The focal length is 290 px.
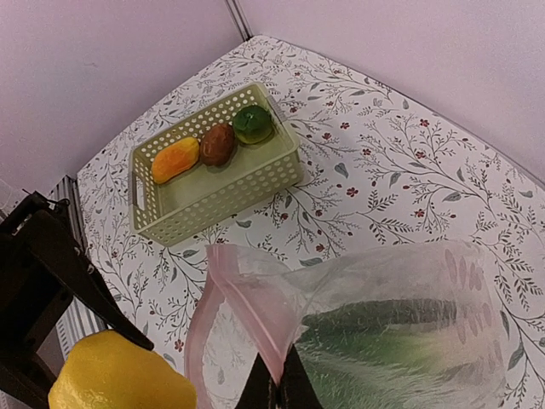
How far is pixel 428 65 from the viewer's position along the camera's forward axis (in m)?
0.417

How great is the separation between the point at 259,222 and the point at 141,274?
0.767 feet

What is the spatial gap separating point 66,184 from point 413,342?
927mm

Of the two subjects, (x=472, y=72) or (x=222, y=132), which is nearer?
(x=472, y=72)

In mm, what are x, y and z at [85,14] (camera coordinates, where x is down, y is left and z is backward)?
(-481, 482, -526)

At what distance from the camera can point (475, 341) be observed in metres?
0.269

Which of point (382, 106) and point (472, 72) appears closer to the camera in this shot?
point (472, 72)

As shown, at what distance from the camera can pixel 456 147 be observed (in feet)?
1.345

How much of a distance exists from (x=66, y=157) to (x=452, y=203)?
38.03 inches

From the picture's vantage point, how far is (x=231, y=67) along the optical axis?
2.397 ft

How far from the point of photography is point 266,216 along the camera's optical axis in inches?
17.92

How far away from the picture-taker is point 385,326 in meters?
0.315

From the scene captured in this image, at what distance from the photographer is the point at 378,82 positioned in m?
0.537

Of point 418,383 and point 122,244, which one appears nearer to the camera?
point 418,383

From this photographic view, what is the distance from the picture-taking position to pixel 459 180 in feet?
1.254

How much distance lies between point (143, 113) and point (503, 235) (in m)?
0.879

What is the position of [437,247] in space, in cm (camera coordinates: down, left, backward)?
(6.0, -21.8, -34.3)

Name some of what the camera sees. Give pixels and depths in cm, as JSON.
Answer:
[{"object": "bag", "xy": [400, 332], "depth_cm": 30.5}]
